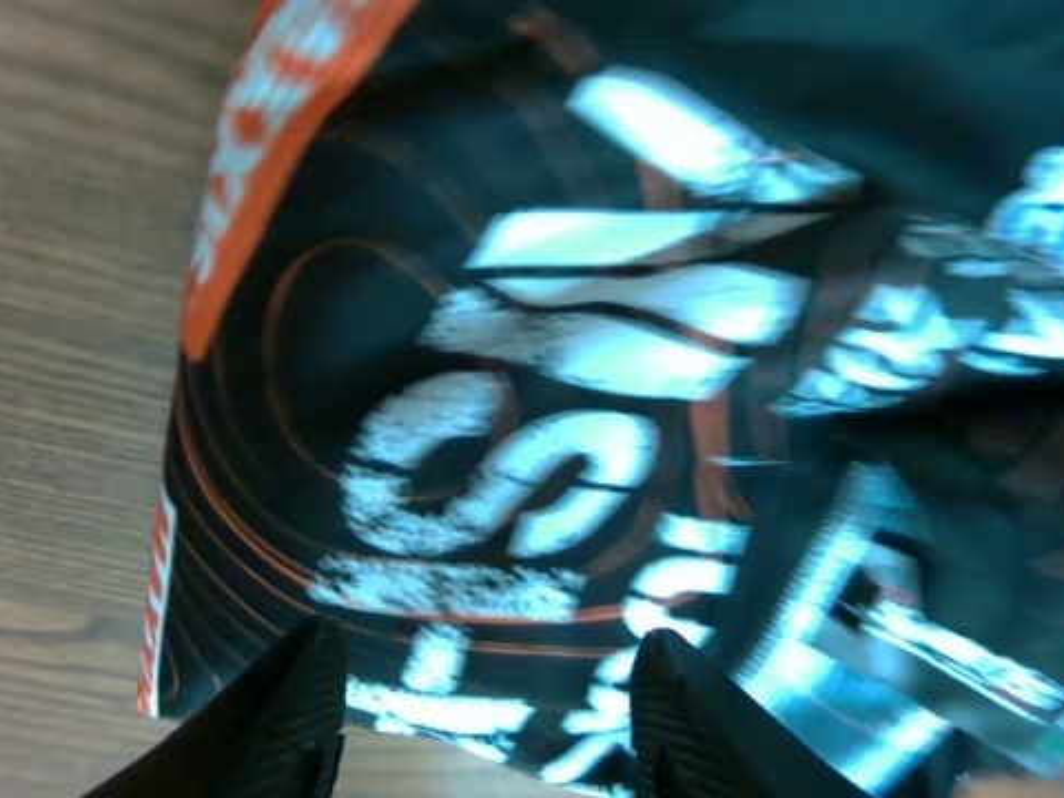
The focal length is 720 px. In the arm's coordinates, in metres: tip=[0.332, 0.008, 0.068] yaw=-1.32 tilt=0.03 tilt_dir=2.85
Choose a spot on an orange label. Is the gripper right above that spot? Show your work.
Orange label: at (322, 36)
Spot straight below the gripper: (494, 442)
Offset right in the picture ~ -0.029 m
Offset up in the picture ~ 0.072 m
Picture right, in the arm's axes = (cos(yaw), sin(yaw)) = (cos(-1.32), sin(-1.32)) = (0.248, -0.969)
Picture up, in the arm's axes = (-sin(yaw), cos(yaw)) = (0.969, 0.248)
Move = offset right * picture right + offset up * picture up = -0.029 * (0.248, -0.969) + 0.072 * (0.969, 0.248) = (0.063, 0.046) m
Target = tip + move = (0.332, 0.008) + (0.063, 0.046) = (0.395, 0.054) m
Distance to move = sqrt(0.063**2 + 0.046**2) = 0.078 m
Lined up (within 0.02 m)? 0.078 >= 0.02, so no
